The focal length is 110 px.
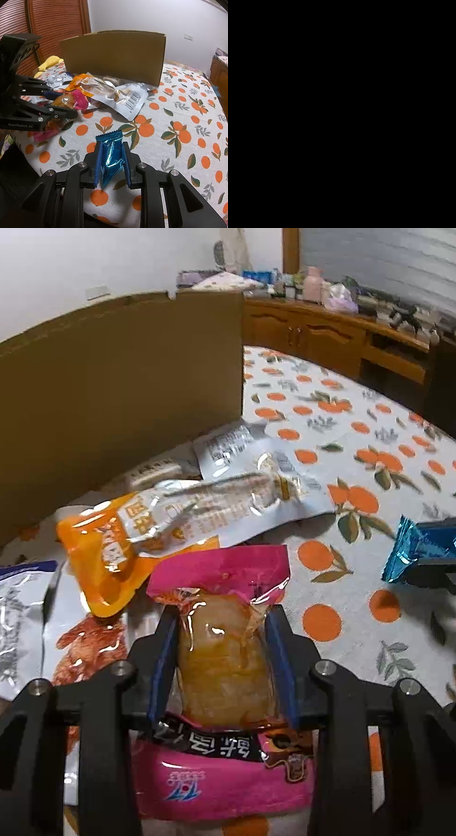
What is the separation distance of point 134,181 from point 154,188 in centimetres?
1.6

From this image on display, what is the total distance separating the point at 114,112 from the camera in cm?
18.5

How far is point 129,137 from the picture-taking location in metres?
0.15

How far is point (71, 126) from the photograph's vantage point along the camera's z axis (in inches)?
6.60

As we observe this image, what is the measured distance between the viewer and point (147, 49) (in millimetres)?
187

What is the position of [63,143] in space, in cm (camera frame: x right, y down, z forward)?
(-7.6, 4.4, 14.6)

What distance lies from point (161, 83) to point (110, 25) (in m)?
2.13

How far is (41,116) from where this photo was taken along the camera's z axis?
110mm

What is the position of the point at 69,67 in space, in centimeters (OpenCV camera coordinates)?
(-14.8, -15.5, 31.6)

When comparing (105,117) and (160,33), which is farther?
(160,33)

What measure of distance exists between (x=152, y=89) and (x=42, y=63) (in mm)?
917

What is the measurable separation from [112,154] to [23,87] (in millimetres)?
171

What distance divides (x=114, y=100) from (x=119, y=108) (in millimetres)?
18

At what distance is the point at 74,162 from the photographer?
4.89 inches

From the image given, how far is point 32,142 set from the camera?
0.14m

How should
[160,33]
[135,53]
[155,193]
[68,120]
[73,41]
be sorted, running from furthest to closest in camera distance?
[160,33] → [73,41] → [135,53] → [68,120] → [155,193]

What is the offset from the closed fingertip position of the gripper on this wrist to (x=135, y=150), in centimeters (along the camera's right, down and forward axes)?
(2.9, 0.9, 0.6)

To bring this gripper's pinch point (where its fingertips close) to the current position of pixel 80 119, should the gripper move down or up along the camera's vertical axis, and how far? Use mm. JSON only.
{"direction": "up", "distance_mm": 31}

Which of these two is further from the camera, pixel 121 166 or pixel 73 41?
pixel 73 41

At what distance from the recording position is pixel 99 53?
0.780 feet

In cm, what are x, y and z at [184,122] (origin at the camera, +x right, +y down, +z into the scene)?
(12.3, 1.4, 15.9)

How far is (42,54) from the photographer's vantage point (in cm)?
66.1

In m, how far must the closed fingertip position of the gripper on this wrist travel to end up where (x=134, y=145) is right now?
0.03

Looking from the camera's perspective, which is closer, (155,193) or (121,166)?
(155,193)

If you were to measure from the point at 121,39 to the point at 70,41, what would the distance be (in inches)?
5.90

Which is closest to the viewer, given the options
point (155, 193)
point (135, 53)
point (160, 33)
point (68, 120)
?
point (155, 193)

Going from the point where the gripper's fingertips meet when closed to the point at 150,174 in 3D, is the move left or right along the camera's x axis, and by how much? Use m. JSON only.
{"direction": "right", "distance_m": 0.027}
